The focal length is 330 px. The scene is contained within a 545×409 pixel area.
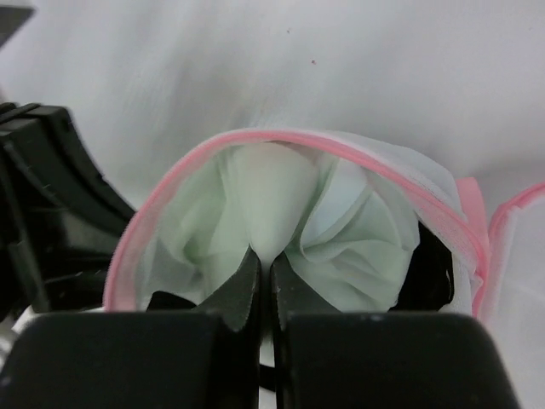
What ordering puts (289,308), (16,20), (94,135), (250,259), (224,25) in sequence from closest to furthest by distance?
(289,308), (250,259), (16,20), (224,25), (94,135)

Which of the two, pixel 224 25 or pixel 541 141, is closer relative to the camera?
pixel 541 141

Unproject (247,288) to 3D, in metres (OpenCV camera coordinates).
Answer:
(-0.007, 0.024, 0.094)

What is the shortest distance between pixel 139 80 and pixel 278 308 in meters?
0.254

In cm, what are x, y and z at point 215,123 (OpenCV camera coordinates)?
(-4.3, -6.3, 25.8)

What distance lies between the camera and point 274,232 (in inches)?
5.11

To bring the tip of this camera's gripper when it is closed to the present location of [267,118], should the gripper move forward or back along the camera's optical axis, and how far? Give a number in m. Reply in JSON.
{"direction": "forward", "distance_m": 0.099}

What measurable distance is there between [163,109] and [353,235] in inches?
7.55

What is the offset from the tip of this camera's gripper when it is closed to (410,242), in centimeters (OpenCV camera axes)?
(6.6, -0.4, 0.3)

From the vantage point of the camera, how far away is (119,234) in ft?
0.569

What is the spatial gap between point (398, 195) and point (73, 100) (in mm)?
280

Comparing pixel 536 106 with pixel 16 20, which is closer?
pixel 16 20

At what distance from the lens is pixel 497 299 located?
0.728 feet

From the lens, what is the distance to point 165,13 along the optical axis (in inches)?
10.25

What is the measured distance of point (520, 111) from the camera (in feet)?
0.692

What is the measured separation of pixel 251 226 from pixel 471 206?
0.495 ft

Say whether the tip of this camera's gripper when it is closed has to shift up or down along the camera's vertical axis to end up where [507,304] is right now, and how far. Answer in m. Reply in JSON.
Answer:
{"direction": "down", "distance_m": 0.046}

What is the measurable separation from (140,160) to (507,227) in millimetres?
276

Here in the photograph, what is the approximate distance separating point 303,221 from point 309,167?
0.023 meters

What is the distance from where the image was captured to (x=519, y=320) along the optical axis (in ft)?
0.723

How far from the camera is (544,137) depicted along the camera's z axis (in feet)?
0.686

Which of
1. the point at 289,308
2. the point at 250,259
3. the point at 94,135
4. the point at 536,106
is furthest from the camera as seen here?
the point at 94,135

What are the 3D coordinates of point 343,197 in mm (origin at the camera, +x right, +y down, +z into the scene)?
(32, -4, 146)

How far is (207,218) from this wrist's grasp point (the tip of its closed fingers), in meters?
0.033

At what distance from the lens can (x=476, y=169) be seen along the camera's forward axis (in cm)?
21.9

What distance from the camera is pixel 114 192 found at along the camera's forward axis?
0.604ft
